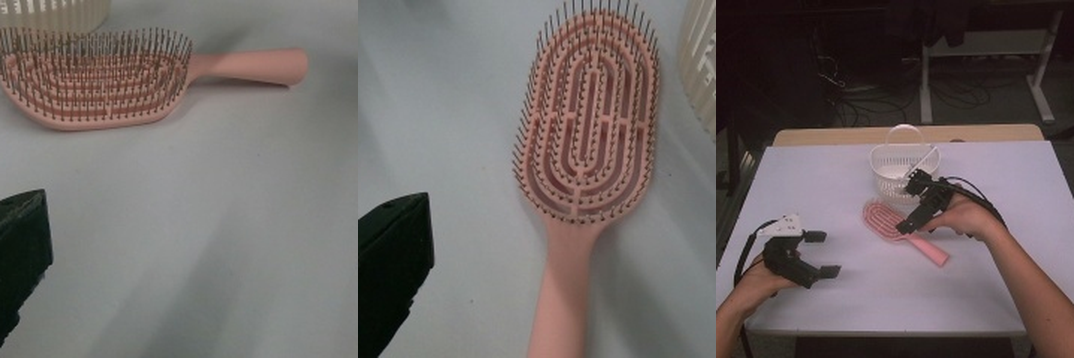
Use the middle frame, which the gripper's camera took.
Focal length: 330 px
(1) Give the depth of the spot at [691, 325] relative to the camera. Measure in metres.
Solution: 0.154m
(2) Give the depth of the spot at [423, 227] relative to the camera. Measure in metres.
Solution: 0.085m
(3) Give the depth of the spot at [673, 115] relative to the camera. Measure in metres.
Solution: 0.179m
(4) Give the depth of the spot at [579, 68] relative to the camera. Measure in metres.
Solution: 0.183m
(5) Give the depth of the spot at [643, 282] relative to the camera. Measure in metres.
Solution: 0.162m
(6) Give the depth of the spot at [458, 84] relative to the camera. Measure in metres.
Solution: 0.208m
